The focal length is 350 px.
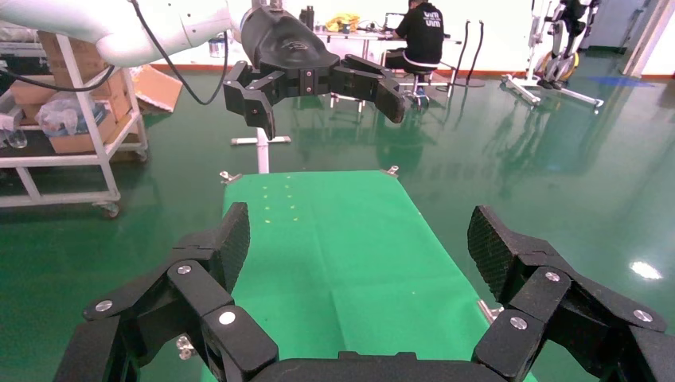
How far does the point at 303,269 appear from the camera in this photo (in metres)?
0.901

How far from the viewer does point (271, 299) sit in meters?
0.817

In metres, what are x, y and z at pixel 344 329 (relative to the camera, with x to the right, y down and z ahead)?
(0.009, 0.290, 0.744)

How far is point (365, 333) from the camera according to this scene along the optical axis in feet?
2.415

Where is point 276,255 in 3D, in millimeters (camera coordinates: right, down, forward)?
(-172, 166, 944)

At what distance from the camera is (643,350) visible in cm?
7.6

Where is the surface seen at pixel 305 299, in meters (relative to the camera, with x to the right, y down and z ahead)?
(-0.081, 0.246, 0.816)

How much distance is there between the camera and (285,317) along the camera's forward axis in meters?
0.773

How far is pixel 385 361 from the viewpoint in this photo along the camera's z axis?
0.227ft

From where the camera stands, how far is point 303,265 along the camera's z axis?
0.912m

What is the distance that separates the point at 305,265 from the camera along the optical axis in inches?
35.90

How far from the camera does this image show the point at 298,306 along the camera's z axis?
2.618 feet
